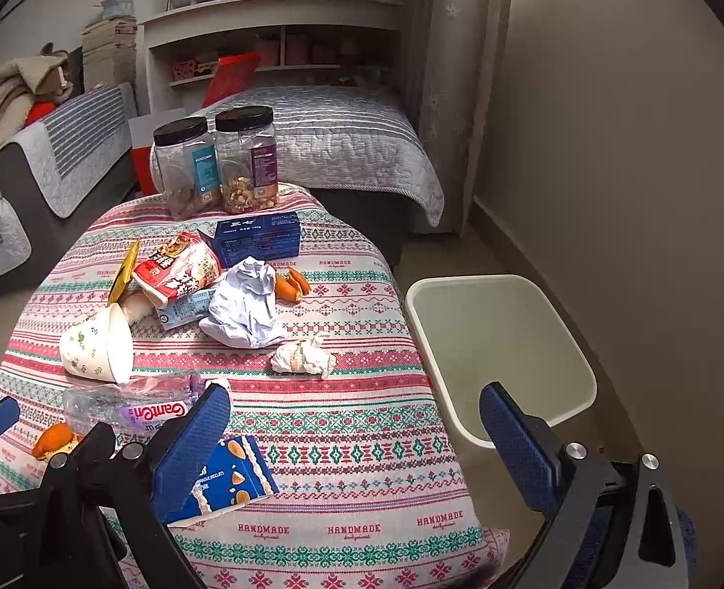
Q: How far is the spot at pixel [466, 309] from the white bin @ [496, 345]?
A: 112 millimeters.
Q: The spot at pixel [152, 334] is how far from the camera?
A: 297 millimeters.
